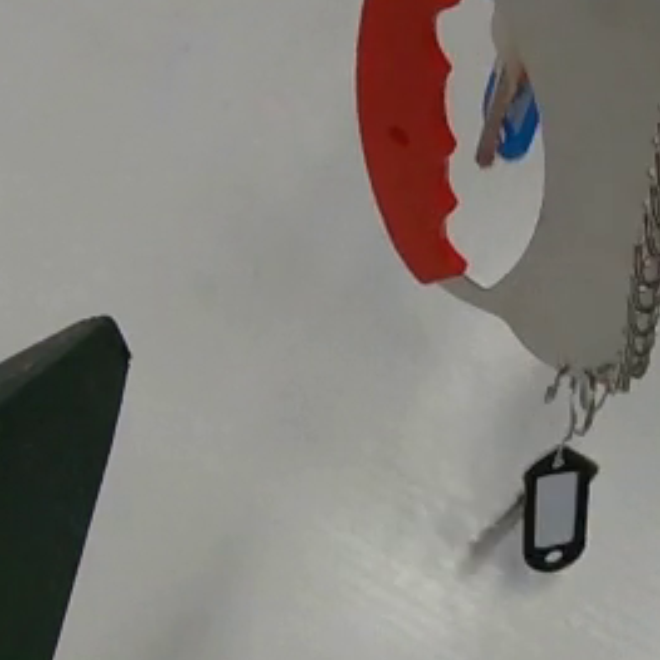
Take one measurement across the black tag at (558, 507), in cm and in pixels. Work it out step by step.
Actual size ≈ 4.5 cm
Edges: (555, 572), (562, 446)
Size in the image = sqrt((562 - 555)^2 + (572 - 446)^2) = 126 px
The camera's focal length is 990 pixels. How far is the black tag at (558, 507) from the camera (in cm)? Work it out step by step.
Distance from the camera = focal length * actual size / size in the image = 990 * 4.5 / 126 = 35.4 cm
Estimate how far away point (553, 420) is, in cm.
38.0
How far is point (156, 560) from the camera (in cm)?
35.1
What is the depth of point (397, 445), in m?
0.373
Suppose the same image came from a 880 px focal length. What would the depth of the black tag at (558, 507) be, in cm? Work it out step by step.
Distance from the camera = focal length * actual size / size in the image = 880 * 4.5 / 126 = 31.4 cm
